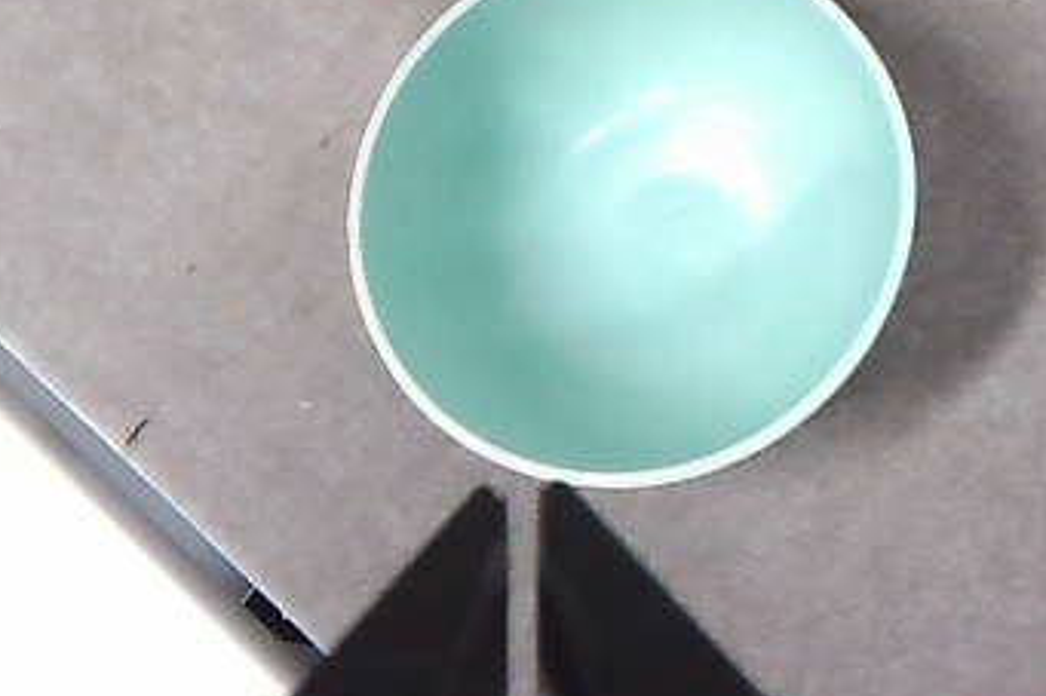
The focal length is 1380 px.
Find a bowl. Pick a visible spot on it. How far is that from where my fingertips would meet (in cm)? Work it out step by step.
Where the fingertips would meet: pixel (526, 530), depth: about 12.3 cm
Bowl: pixel (636, 206), depth: about 32.8 cm
Ahead = object depth - fingertip depth = 32.8 - 12.3 = 20.5 cm
Right of the fingertips: about 2.8 cm
Down from the fingertips: about -2.8 cm
Straight-line distance = sqrt(ahead^2 + right^2 + down^2) = sqrt(20.5^2 + 2.8^2 + (-2.8)^2) = 20.9 cm
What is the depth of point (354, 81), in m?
0.378
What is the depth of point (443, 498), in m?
0.338
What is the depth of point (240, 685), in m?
0.340
